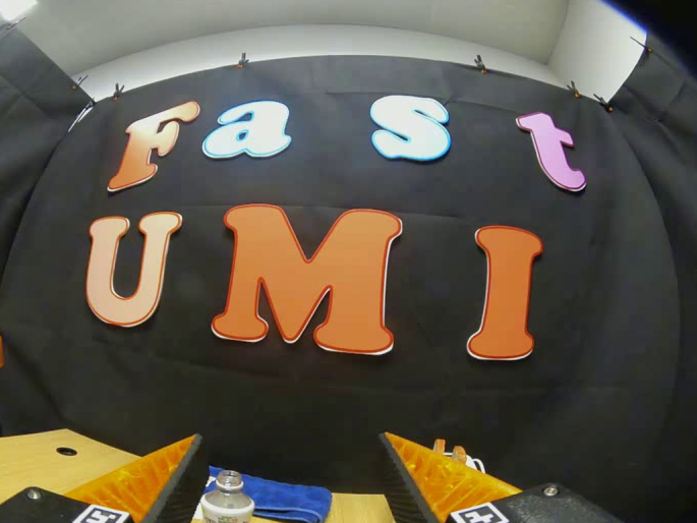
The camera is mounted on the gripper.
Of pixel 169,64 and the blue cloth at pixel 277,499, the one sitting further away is pixel 169,64.
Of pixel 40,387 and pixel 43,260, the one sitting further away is pixel 43,260.
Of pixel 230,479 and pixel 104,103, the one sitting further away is pixel 104,103.
